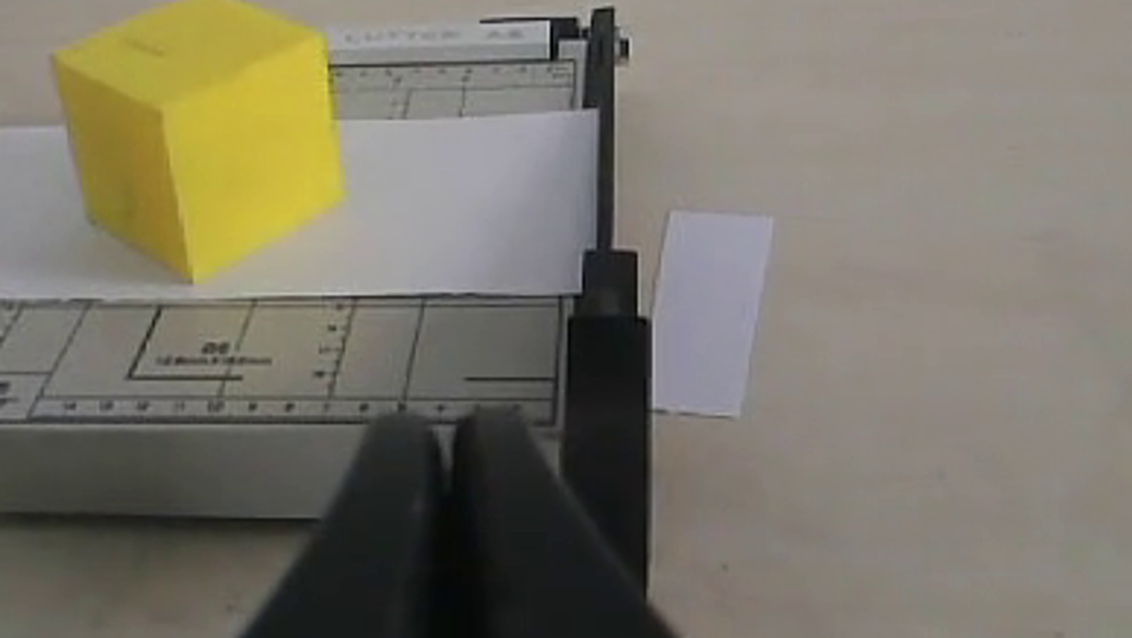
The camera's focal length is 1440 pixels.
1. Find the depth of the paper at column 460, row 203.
458 mm.
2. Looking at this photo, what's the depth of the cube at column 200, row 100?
410 mm.
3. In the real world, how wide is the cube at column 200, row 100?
82 mm.
